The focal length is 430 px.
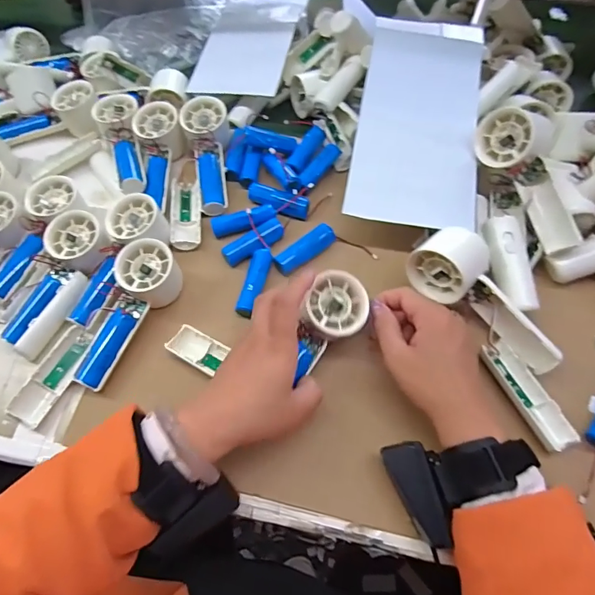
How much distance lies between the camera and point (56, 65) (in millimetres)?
590

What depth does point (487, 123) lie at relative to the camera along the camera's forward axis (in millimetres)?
455

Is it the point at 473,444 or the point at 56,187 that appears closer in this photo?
the point at 473,444

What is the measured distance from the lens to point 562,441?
0.388 meters

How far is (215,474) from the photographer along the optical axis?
12.73 inches

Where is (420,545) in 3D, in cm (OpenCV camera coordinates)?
(9.2, 18.8, 35.8)

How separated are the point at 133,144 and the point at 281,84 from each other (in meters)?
0.228

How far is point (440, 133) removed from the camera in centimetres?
48.7

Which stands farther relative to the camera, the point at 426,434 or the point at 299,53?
the point at 299,53

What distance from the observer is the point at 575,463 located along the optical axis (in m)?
0.387

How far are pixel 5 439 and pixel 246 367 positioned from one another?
0.244 m

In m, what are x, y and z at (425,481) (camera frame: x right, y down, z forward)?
(0.093, 0.136, 0.346)

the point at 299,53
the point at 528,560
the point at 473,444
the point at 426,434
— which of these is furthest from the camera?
the point at 299,53

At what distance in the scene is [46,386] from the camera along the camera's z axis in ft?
1.283

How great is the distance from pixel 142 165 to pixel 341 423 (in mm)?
361

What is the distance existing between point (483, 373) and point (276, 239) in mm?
240

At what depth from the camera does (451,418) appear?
34.7cm

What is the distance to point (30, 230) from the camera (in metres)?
0.443

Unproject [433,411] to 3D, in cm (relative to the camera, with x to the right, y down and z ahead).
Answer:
(10.2, 8.6, 35.3)

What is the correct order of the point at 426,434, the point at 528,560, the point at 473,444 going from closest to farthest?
the point at 528,560 → the point at 473,444 → the point at 426,434

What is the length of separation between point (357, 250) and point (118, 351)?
26.9 centimetres

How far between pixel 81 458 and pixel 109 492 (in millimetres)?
31

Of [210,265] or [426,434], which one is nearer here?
[426,434]
